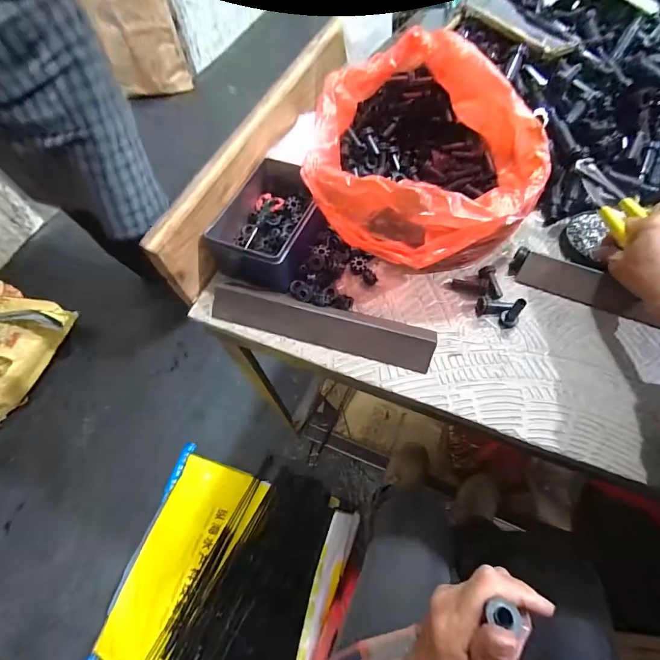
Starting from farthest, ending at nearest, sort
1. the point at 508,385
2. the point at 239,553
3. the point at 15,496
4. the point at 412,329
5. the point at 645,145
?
the point at 15,496, the point at 239,553, the point at 645,145, the point at 412,329, the point at 508,385

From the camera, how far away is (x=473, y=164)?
0.450m

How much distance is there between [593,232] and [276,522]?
3.221 feet

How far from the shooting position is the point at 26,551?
40.11 inches

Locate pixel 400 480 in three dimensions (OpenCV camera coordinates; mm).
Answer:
(173, 370, 863)

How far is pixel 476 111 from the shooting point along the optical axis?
39.5 centimetres

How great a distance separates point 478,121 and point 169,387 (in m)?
1.211

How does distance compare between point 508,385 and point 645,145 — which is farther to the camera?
point 645,145

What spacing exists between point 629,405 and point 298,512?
2.838 ft

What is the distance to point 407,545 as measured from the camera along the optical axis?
1.498 feet

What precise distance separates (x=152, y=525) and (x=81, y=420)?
0.466 metres

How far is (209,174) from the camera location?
0.367 m

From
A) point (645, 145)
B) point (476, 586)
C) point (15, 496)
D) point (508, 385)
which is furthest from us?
point (15, 496)

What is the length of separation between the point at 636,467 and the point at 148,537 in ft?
3.771

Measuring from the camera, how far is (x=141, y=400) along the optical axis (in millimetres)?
1228

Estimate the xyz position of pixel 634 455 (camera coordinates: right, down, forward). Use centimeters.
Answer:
(26.7, 11.0, 30.8)

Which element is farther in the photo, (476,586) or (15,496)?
(15,496)

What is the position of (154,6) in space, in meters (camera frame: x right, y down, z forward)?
(-1.009, -1.857, 2.012)

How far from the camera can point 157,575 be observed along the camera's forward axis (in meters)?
0.955

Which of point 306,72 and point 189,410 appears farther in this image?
point 189,410

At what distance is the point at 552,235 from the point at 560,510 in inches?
32.48

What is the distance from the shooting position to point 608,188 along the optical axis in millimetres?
392

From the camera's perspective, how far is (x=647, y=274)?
1.062 feet
